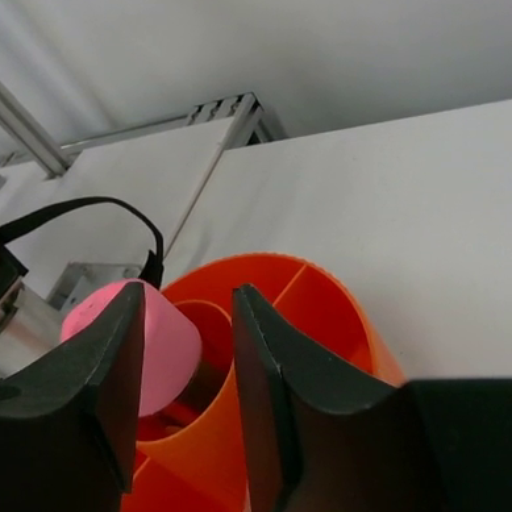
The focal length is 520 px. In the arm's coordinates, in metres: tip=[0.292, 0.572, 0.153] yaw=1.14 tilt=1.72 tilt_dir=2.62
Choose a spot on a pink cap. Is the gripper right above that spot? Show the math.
Pink cap: pixel (169, 353)
Where the gripper would land: (372, 499)
Offset right in the picture ≈ -0.026 m
Offset up in the picture ≈ 0.009 m
Picture right, in the arm's axes = (cos(yaw), sin(yaw)) = (cos(1.14), sin(1.14)) = (0.418, 0.909)
Picture up, in the arm's axes = (-sin(yaw), cos(yaw)) = (-0.909, 0.418)
Move = offset right × picture right + offset up × picture up = -0.026 × (0.418, 0.909) + 0.009 × (-0.909, 0.418) = (-0.019, -0.020) m
New position = tip + move = (0.292, 0.572) + (-0.019, -0.020) = (0.273, 0.552) m
Length of the move = √((-0.019)² + (-0.020)²) = 0.028 m
Lined up (within 0.02 m)? 0.028 ≥ 0.02, so no
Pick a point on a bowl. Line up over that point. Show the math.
Bowl: pixel (320, 302)
Where the gripper would land: (372, 499)
Offset right in the picture ≈ 0.016 m (measured in the arm's xy plane; from this camera angle, the point appears left of the landing spot)
Offset up in the picture ≈ 0.059 m
Picture right, in the arm's axes = (cos(yaw), sin(yaw)) = (cos(1.14), sin(1.14)) = (0.418, 0.909)
Picture up, in the arm's axes = (-sin(yaw), cos(yaw)) = (-0.909, 0.418)
Move = offset right × picture right + offset up × picture up = 0.016 × (0.418, 0.909) + 0.059 × (-0.909, 0.418) = (-0.047, 0.039) m
New position = tip + move = (0.292, 0.572) + (-0.047, 0.039) = (0.245, 0.611) m
Length of the move = √((-0.047)² + 0.039²) = 0.061 m
Lined up to begin with (within 0.02 m)? 0.061 ≥ 0.02, so no
